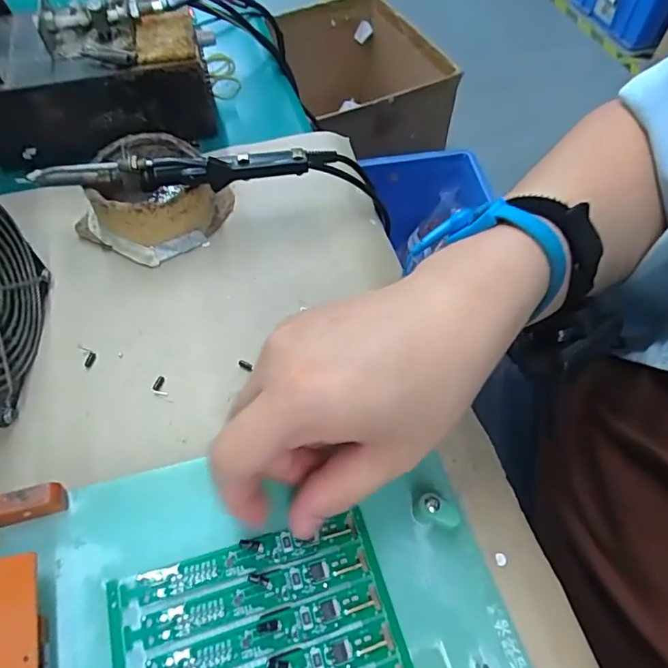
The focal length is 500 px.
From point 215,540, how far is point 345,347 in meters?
0.118

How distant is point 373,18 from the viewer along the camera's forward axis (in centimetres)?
131.9

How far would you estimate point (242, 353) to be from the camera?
322mm

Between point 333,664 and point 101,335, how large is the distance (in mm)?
239

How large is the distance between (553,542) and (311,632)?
0.705 ft

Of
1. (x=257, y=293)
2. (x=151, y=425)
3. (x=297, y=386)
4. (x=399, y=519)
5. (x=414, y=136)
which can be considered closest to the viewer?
(x=297, y=386)

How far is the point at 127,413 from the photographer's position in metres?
0.302

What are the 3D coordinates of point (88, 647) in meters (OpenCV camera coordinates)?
(-0.102, 0.129, 0.208)

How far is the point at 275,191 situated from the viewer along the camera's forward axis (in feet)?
1.279

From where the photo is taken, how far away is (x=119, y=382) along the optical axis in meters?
0.313

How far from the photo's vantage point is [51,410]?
0.993 feet

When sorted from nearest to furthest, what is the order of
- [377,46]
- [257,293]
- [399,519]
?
[399,519], [257,293], [377,46]

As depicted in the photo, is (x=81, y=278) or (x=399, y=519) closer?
(x=399, y=519)

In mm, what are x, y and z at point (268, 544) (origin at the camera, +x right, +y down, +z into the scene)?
(-31, 101, 241)

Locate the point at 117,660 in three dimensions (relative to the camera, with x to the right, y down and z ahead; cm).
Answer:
(-8.9, 13.5, 20.8)

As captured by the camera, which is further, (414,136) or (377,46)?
(377,46)

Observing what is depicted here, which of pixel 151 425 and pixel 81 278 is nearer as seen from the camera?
pixel 151 425

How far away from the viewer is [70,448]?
28.8 centimetres

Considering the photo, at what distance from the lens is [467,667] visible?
0.745 feet

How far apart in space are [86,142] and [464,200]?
3.079ft

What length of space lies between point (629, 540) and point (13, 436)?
0.359 metres

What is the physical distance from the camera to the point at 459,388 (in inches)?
8.36

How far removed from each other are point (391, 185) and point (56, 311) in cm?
94.1
